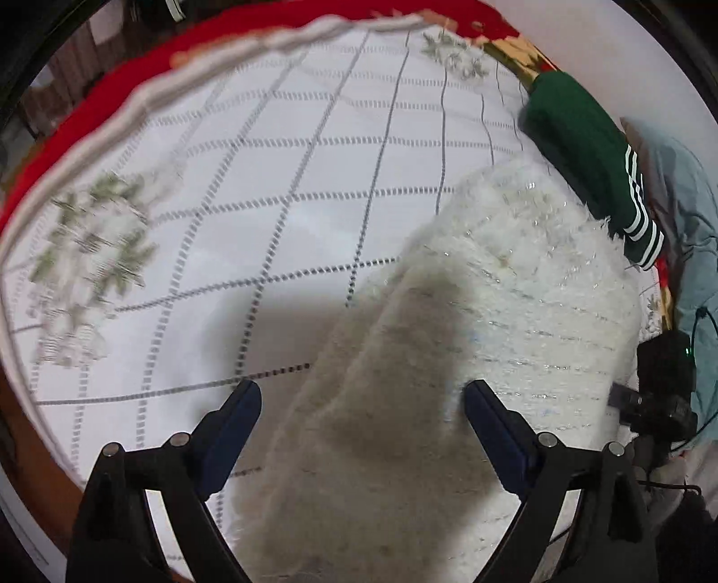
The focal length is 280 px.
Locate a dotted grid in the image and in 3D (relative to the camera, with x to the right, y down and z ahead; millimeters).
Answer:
(292,157), at (-43, -93, 155)

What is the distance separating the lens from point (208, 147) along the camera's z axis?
0.14 meters

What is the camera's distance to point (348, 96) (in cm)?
18.0

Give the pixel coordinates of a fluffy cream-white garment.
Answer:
(515, 292)

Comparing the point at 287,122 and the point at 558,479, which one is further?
the point at 287,122

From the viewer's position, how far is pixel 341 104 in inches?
6.90

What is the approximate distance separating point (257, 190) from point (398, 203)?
8.7 cm

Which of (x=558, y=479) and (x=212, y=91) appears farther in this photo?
(x=212, y=91)

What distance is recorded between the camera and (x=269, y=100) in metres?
0.16

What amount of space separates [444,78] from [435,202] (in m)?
0.20

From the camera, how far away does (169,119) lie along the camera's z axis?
0.14 metres

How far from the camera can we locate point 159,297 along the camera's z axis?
11.6 centimetres

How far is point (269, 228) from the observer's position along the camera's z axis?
14.2 cm

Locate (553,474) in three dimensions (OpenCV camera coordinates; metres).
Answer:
(0.052, 0.046, 0.049)

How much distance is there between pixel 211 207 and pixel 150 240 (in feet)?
0.14

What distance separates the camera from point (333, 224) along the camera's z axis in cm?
15.2

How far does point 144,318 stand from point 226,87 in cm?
19.0

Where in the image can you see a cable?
(695, 335)

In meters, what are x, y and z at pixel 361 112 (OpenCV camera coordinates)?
(0.001, -0.148, 0.178)

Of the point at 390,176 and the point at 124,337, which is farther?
the point at 390,176

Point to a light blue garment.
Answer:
(691, 224)
